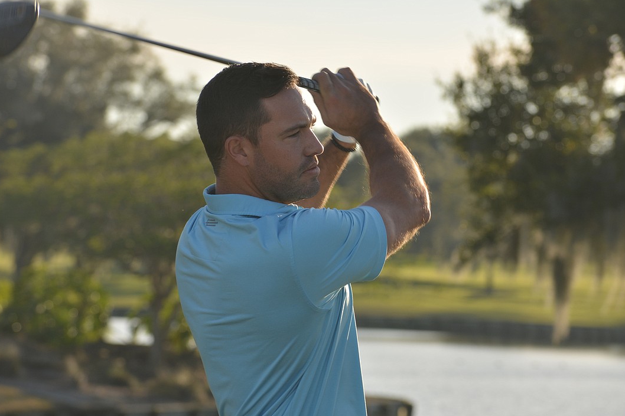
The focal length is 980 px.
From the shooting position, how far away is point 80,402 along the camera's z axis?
11.4 m

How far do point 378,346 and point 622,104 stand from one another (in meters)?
20.2

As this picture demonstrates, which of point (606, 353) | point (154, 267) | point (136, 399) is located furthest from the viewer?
point (606, 353)

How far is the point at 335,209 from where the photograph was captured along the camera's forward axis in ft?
5.59

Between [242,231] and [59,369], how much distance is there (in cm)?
1357

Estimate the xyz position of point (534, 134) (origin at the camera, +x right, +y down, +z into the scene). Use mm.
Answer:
(2204, -728, 9741)

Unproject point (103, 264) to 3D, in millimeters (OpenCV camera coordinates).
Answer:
(-3761, 1011, 17630)

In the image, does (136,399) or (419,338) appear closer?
(136,399)

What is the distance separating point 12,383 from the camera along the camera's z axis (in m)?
13.4

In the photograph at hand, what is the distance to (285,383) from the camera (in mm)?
1779

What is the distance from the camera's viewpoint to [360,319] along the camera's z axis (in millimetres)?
38281

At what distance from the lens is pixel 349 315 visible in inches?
73.5

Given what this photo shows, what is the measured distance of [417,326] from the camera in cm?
3766

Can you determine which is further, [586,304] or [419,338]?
[586,304]

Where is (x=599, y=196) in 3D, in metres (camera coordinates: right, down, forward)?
(2.77, -0.11, 9.47)

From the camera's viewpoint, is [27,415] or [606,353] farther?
[606,353]

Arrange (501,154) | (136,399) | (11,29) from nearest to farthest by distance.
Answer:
(11,29)
(501,154)
(136,399)

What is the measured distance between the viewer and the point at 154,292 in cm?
1523

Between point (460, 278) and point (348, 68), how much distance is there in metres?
10.3

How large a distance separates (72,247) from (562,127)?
10607 millimetres

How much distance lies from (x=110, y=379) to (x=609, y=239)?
7.51 metres

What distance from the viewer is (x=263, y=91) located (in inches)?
69.2

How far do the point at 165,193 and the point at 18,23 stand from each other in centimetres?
1347
